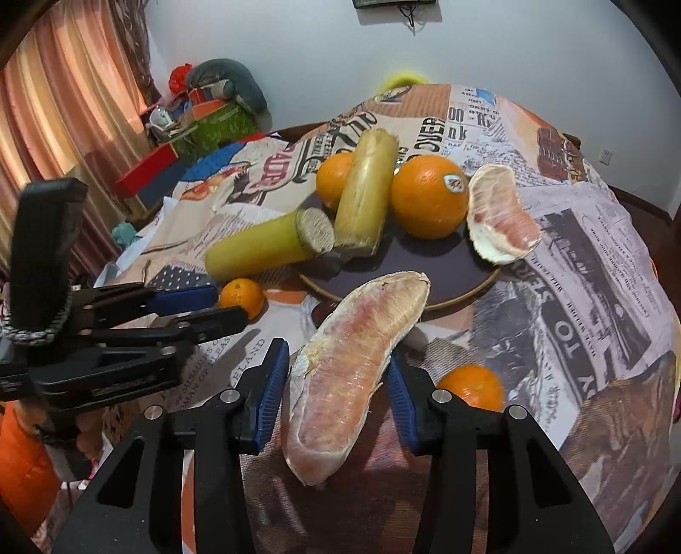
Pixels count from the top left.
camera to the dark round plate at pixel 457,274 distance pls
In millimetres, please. 170 millimetres.
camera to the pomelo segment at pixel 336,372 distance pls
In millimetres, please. 102 millimetres.
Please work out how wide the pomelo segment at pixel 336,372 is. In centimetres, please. 3.6 centimetres.
